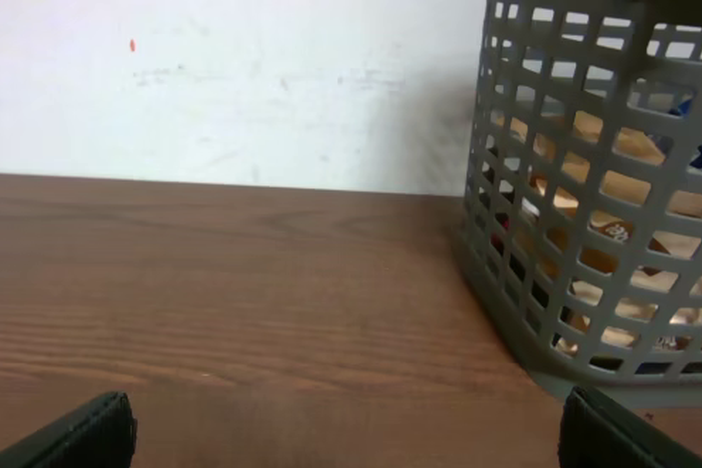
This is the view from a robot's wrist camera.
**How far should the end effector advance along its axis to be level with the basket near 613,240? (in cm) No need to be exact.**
16 cm

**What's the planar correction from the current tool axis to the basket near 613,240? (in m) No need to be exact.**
right by 0.16 m / down by 0.03 m

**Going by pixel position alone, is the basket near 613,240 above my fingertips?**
yes

